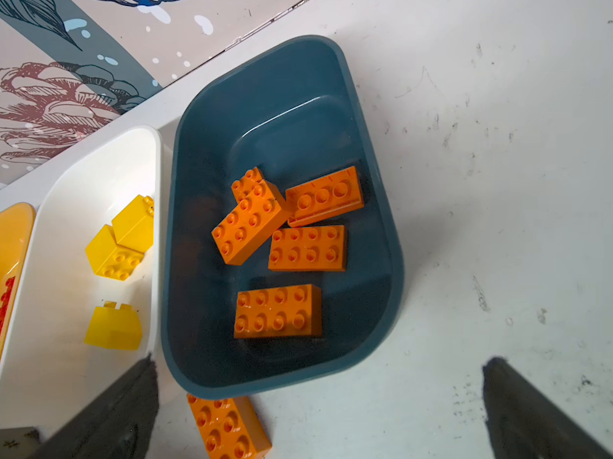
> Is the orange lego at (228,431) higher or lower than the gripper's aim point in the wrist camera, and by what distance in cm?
14.3 centimeters down
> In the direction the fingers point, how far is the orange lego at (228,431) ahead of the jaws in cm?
approx. 6.4 centimeters
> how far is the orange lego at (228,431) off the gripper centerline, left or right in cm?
6.1 centimeters left
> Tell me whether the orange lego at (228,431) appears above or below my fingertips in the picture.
below
